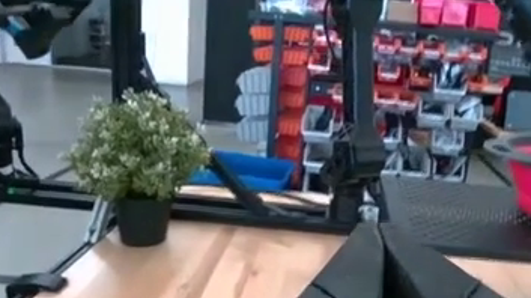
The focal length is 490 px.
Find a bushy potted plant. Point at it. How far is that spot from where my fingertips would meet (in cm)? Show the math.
Where the fingertips would meet: at (374, 241), depth ≈ 10.9 cm
Bushy potted plant: at (140, 149), depth ≈ 62.6 cm
Forward = object depth − fingertip depth = 62.6 − 10.9 = 51.7 cm
Right of the fingertips ≈ -25.2 cm
Down from the fingertips ≈ -3.0 cm
Straight-line distance = √(forward² + right² + down²) = √(51.7² + (-25.2)² + (-3.0)²) = 57.6 cm
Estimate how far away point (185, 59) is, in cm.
503.8
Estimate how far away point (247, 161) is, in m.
2.702
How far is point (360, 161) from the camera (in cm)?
75.6
